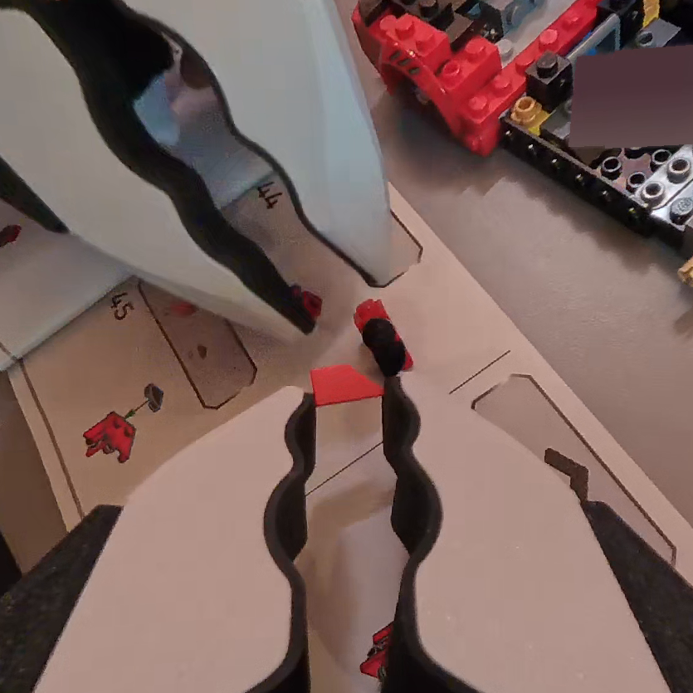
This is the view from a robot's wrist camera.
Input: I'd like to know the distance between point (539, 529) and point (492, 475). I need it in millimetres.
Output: 13 millimetres.
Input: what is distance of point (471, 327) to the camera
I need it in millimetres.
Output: 166 millimetres.
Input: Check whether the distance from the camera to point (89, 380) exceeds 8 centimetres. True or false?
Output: True.
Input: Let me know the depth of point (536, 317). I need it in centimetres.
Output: 16.4 centimetres.
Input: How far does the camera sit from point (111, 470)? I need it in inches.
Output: 7.2 inches.
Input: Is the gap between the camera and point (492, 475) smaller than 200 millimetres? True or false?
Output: True.
